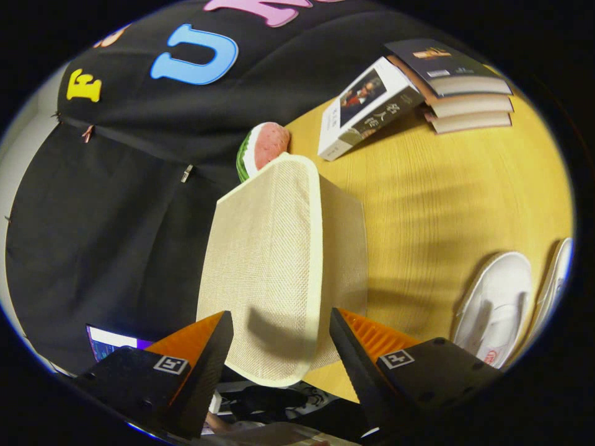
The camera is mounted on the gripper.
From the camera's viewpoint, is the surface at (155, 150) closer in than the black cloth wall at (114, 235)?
No
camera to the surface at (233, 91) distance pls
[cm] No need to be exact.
56 centimeters
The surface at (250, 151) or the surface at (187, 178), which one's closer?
The surface at (250, 151)
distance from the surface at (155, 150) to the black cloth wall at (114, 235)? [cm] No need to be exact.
54 centimeters
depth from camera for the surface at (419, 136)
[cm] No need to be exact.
27 centimeters
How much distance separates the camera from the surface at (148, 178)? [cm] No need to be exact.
81 centimeters
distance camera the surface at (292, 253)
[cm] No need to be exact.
17 centimeters
